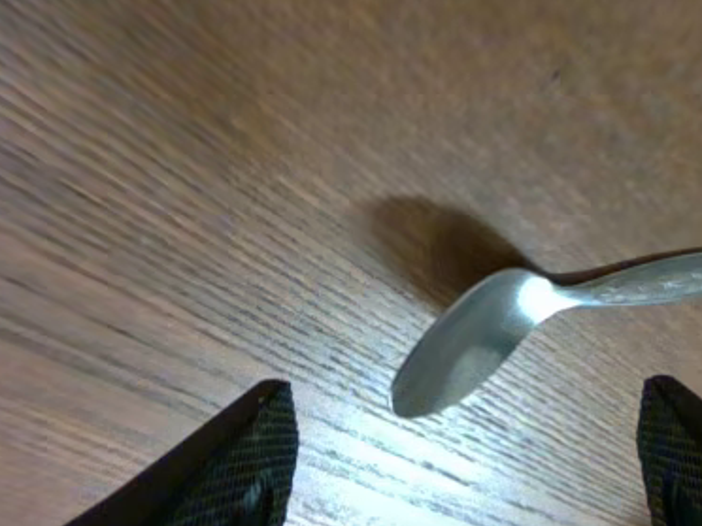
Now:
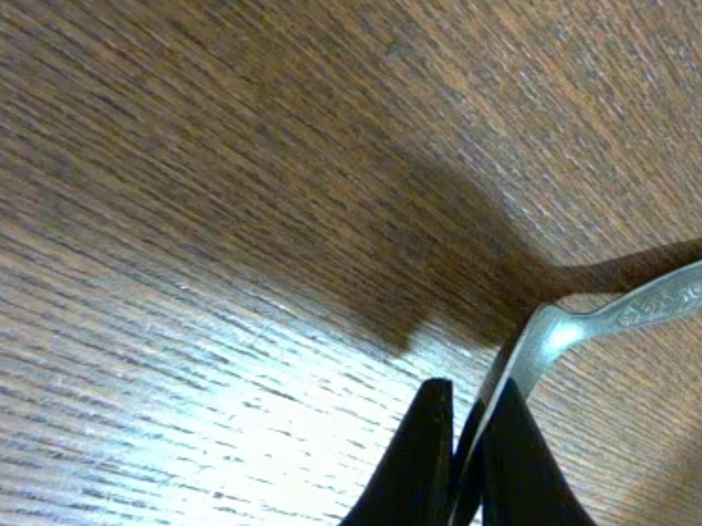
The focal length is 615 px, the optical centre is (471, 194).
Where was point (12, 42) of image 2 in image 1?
[338, 69]
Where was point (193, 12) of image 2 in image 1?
[437, 52]
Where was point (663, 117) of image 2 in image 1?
out of view
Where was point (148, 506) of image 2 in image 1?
[365, 374]
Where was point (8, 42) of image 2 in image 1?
[336, 69]
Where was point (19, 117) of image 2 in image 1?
[335, 113]
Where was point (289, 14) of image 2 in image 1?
[493, 53]
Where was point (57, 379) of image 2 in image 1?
[328, 278]
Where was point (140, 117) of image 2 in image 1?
[398, 116]
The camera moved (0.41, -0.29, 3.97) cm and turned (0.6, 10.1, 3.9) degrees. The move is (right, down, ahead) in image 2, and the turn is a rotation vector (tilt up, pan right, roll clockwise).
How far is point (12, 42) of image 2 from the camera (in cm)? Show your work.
In image 1: (338, 69)
Lens distortion: small
Corrected for the turn = (338, 69) rotated by (-0.6, -10.1, -3.9) degrees = (211, 82)
Disparity in x = 211 − 12 = 199 px
Pixels from centre = 211 − 471 = -260 px
Depth = (focal length × move right − pixels from centre × move ahead) ÷ disparity = (615 × 0.41 − (-260) × 3.97) ÷ 199 = (252.15 − (-1032.2)) ÷ 199 = 1284.35 ÷ 199 = 6.5 cm
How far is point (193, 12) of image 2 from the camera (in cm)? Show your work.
In image 1: (437, 52)
Lens distortion: small
Corrected for the turn = (437, 52) rotated by (-0.6, -10.1, -3.9) degrees = (317, 61)
Disparity in x = 317 − 193 = 124 px
Pixels from centre = 317 − 471 = -154 px
Depth = (focal length × move right − pixels from centre × move ahead) ÷ disparity = (615 × 0.41 − (-154) × 3.97) ÷ 124 = (252.15 − (-611.38)) ÷ 124 = 863.53 ÷ 124 = 7.0 cm
